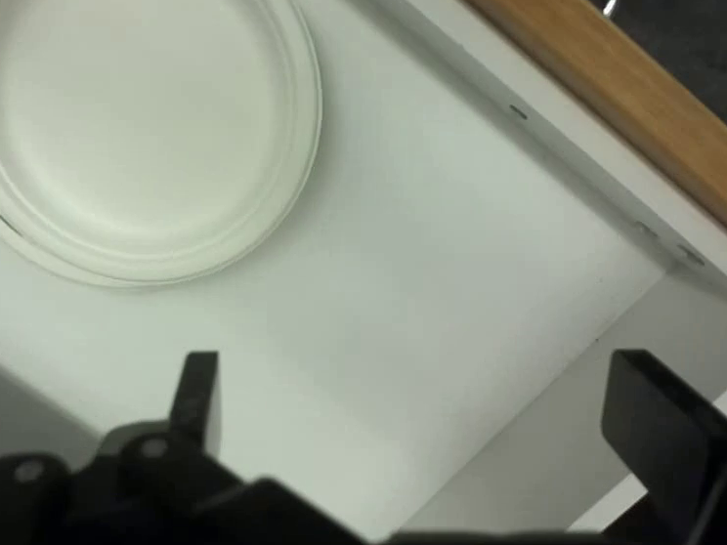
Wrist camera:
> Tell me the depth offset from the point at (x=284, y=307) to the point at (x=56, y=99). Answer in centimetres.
-6.2 centimetres.
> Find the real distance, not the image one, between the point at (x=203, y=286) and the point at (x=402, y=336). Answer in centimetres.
11.2 centimetres.
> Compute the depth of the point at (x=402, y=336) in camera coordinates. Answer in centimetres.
39.7 centimetres.
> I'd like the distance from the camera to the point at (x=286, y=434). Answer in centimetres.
41.1 centimetres.
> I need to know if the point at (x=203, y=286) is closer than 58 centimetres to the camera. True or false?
True.
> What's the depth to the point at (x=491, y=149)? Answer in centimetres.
37.0 centimetres.
